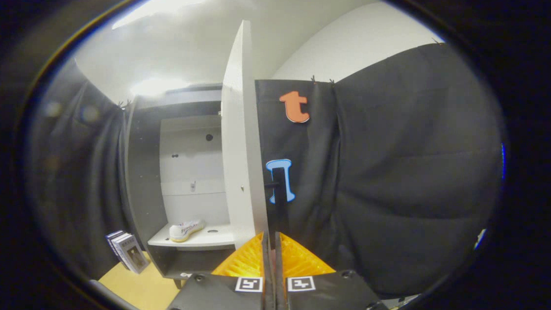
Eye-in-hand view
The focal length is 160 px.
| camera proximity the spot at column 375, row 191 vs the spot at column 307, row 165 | the spot at column 375, row 191 |
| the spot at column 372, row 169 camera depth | 788mm |
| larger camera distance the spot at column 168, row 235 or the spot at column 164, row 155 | the spot at column 164, row 155 |
